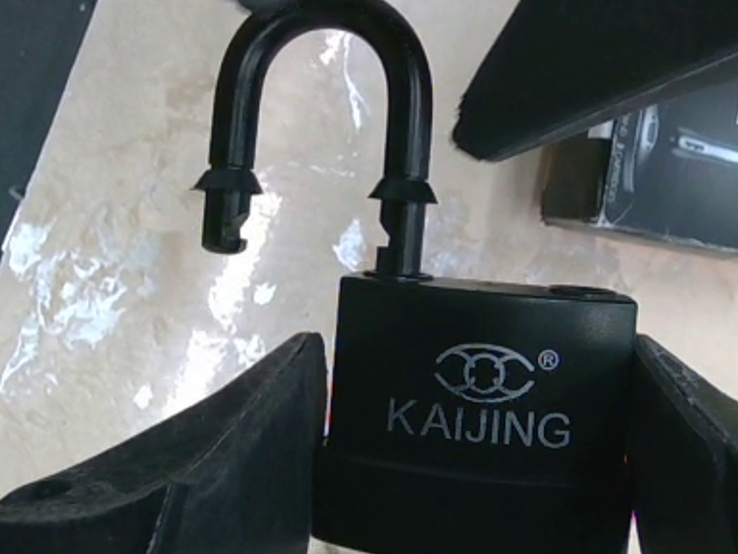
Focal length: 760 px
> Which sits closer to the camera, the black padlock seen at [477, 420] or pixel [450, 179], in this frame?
Pretty sure it's the black padlock seen at [477, 420].
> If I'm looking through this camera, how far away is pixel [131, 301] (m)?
I'd say 0.353 m.
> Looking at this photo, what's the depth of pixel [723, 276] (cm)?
I'd estimate 46.0 cm.
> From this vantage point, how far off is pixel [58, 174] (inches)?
Around 13.3 in.
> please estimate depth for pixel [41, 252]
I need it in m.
Depth: 0.339 m.
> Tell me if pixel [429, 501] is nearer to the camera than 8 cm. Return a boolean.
false
